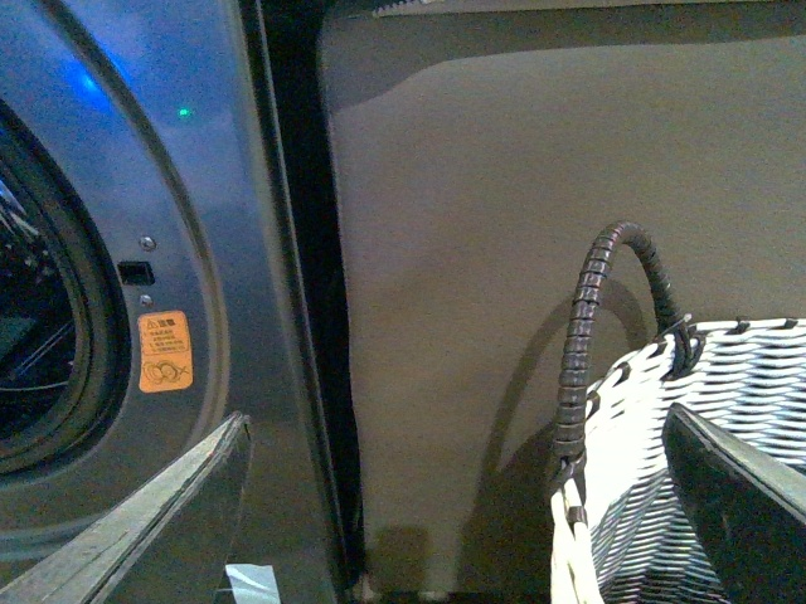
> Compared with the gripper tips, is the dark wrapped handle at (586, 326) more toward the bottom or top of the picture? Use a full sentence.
The dark wrapped handle at (586, 326) is nearer the top of the picture than the gripper tips.
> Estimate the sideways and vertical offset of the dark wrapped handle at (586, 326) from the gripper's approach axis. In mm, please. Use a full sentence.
The in-plane displacement from the gripper axis to the dark wrapped handle at (586, 326) amounts to 66 mm right and 39 mm down.
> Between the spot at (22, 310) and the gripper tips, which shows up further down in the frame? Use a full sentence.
In the frame, the gripper tips appear further down.
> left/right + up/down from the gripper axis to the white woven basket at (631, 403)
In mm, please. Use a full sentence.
To line the gripper up with the white woven basket at (631, 403) in its own frame, it should move 120 mm right and 118 mm down.
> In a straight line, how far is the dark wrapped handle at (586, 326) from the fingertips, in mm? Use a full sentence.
Measured from the fingertips, the dark wrapped handle at (586, 326) is 123 mm away.
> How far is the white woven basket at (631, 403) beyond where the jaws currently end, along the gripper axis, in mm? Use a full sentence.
For the fingertips to be even with the white woven basket at (631, 403), the arm must advance 142 mm.
